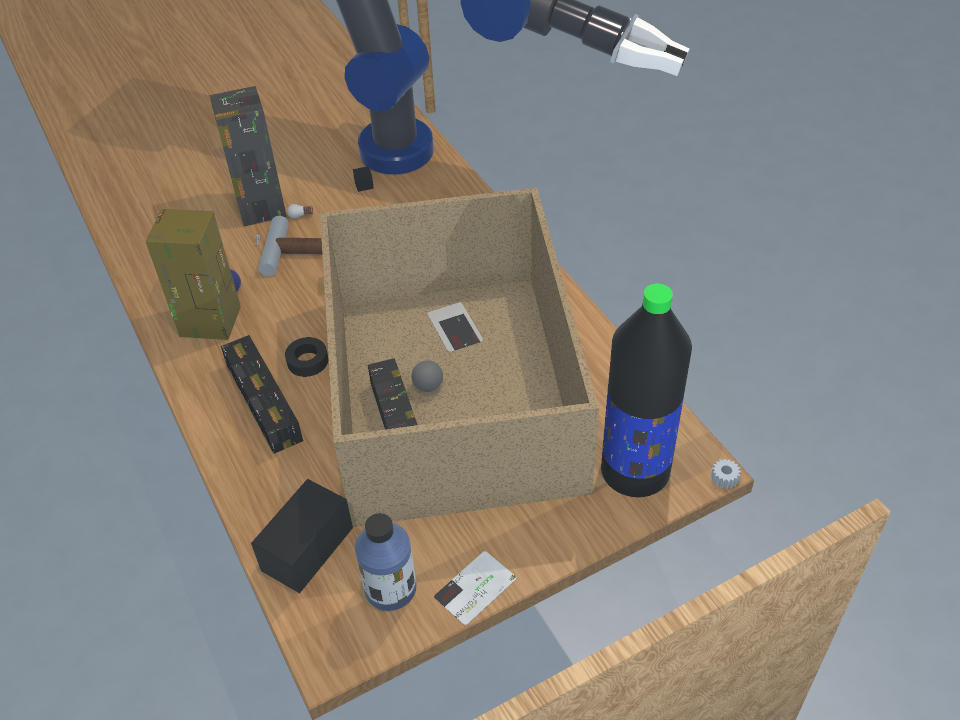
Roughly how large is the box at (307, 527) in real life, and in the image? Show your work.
Actual size ≈ 12.1 cm
Opposite edges: (269, 575), (335, 494)
Size in pixels = √((335 - 269)² + (575 - 494)²) = 104 px
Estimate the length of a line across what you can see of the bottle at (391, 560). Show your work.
Actual size ≈ 5.9 cm
Opposite edges: (358, 566), (412, 557)
Size in pixels = √((412 - 358)² + (566 - 557)²) = 55 px
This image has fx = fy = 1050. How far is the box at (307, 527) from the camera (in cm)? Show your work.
Depth = focal length · actual size / size in pixels = 1050 · 12.1 / 104 = 122.2 cm
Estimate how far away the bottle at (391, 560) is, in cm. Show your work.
Depth = focal length · actual size / size in pixels = 1050 · 5.9 / 55 = 112.6 cm
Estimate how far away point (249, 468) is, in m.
1.36
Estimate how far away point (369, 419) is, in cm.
140.0
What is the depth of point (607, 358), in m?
1.46
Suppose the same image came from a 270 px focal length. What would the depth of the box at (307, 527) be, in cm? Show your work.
Depth = focal length · actual size / size in pixels = 270 · 12.1 / 104 = 31.4 cm
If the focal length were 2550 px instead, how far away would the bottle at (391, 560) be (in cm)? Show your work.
Depth = focal length · actual size / size in pixels = 2550 · 5.9 / 55 = 273.5 cm
